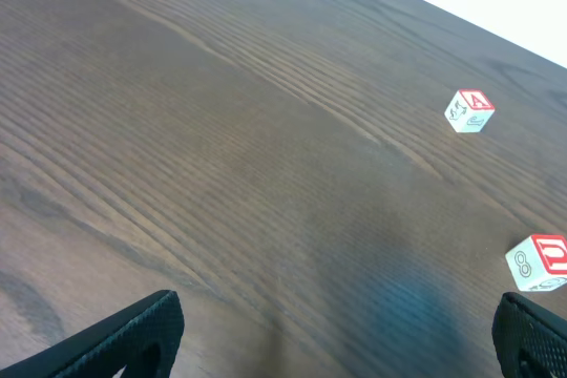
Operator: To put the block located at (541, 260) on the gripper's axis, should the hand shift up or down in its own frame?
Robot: Down
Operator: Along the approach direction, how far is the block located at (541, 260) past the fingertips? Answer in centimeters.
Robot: 11.5 cm
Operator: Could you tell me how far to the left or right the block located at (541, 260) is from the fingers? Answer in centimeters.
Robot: Right: 14.1 cm
